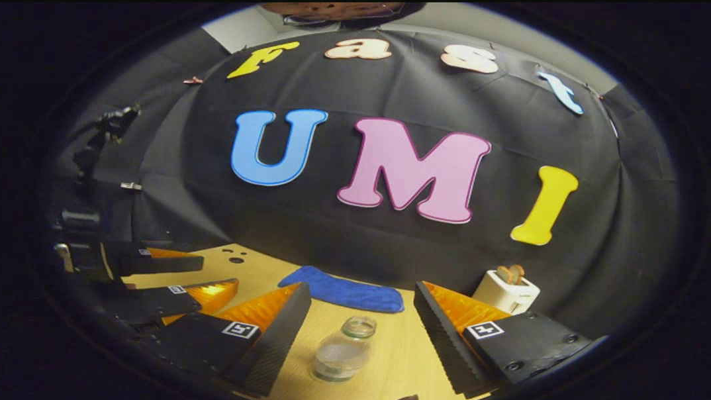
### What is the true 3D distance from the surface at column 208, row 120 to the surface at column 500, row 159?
Around 107.7 cm, point to point.

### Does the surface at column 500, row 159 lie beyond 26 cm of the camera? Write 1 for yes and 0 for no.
1

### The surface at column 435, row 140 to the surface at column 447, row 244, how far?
Straight line: 37.4 cm.

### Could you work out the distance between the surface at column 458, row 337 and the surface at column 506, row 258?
Best guess: 76.3 cm.

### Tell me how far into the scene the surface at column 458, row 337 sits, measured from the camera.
Close to 6.9 cm.

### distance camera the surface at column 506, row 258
Maybe 62.5 cm.

